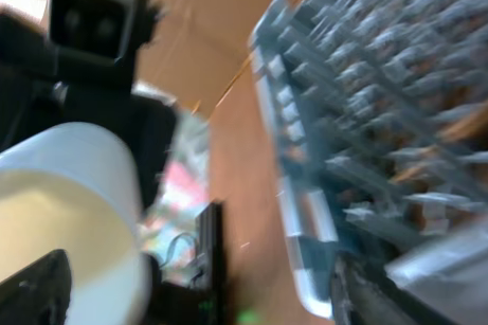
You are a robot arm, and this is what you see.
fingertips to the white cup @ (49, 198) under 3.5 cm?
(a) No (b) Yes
(a) No
